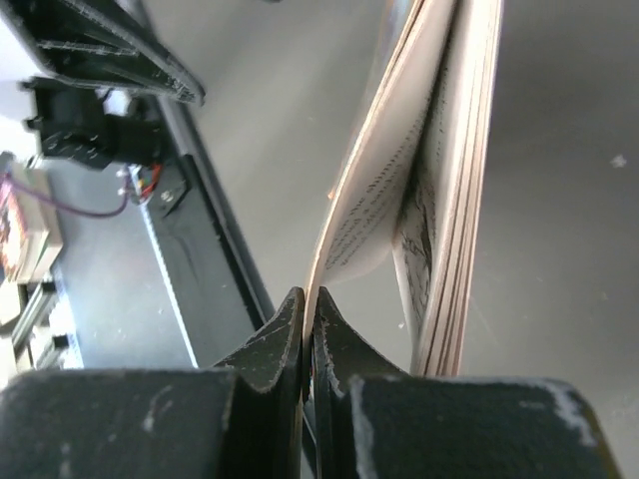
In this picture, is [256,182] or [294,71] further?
[256,182]

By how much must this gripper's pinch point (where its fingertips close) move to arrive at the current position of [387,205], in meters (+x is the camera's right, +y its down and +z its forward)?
(0.031, -0.035, 0.008)

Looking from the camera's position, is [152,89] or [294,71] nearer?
[152,89]

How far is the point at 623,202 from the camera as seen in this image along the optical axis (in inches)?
8.68

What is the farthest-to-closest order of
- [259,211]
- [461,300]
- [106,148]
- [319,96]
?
[106,148] > [259,211] > [319,96] > [461,300]

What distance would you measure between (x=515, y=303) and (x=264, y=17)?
1.197 feet

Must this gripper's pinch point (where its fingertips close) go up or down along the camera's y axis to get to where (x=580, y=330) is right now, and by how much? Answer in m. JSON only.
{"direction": "down", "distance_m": 0.033}

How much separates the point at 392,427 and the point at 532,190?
26.0cm

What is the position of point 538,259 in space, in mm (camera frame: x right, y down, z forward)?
(140, 11, 249)

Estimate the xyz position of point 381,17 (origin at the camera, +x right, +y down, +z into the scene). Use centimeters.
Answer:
(5.1, -18.4, 31.7)

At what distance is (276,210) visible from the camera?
0.40 meters

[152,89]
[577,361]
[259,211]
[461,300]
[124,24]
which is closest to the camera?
[461,300]

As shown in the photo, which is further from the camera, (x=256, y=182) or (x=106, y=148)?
(x=106, y=148)

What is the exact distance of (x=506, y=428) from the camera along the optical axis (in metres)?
0.03

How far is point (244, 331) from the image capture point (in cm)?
42.9

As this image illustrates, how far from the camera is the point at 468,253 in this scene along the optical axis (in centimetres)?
10.7

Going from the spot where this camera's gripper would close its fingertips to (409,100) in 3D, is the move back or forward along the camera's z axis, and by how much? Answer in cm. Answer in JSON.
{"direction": "back", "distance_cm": 3.0}

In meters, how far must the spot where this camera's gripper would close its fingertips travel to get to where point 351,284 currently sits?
0.19

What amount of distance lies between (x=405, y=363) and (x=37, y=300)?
813 mm

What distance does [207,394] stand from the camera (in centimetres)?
3.2

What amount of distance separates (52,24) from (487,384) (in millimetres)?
239

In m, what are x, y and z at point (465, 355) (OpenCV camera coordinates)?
(0.105, 0.081, 0.279)

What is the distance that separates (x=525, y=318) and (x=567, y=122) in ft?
0.41

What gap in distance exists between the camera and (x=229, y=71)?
0.44 meters

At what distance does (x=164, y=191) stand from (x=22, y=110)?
0.560 feet

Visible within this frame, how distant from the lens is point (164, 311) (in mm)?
529

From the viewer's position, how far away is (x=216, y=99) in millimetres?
459
